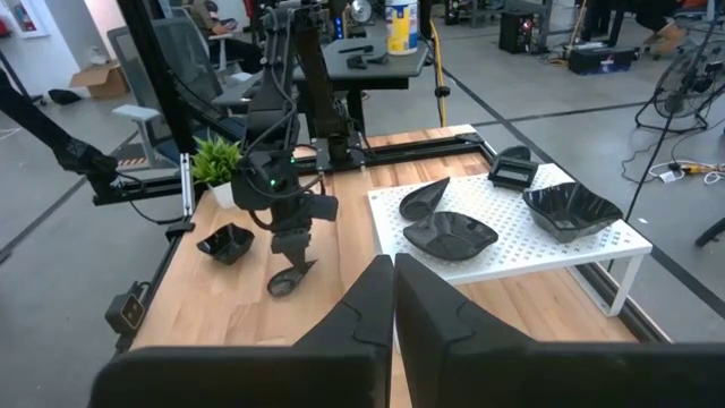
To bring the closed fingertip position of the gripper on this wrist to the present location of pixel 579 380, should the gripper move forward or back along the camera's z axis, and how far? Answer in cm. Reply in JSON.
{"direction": "back", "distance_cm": 7.3}

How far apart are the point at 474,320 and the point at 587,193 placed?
486 mm

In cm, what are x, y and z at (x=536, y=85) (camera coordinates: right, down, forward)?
(180.0, -121.9, 371.3)

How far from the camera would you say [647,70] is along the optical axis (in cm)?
375.9

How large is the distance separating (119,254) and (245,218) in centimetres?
170.5

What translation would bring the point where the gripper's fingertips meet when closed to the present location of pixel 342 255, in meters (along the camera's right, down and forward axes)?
(-0.041, 0.073, 0.569)

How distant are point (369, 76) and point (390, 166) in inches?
14.52

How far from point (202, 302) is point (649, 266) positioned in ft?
6.11

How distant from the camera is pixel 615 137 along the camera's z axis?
8.720 feet

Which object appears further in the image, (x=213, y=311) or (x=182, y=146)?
(x=182, y=146)

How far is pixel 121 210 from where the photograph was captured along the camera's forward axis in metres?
2.48

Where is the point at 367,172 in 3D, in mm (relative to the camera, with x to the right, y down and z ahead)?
(21, -83, 925)

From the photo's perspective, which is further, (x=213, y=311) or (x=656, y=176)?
(x=656, y=176)

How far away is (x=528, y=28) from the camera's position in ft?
15.27

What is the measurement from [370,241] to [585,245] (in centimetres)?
35.9

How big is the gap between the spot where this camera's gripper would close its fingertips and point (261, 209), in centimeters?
42.6

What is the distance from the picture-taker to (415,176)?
88.8 cm

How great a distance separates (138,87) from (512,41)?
14.979 feet

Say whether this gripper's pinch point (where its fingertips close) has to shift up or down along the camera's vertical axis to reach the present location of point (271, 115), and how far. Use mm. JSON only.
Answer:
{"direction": "up", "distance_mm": 149}

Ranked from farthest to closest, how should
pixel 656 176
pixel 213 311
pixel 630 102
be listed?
pixel 630 102
pixel 656 176
pixel 213 311

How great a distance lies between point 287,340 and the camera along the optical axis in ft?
1.76

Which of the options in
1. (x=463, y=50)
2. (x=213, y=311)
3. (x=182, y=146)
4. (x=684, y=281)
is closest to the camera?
(x=213, y=311)

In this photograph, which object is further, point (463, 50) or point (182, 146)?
point (463, 50)

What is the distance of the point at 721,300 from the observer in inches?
57.08

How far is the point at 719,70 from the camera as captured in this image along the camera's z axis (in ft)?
8.31

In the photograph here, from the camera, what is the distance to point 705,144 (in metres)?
2.47

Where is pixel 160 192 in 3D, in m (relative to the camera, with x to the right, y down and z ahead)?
(-0.502, -0.035, 0.925)
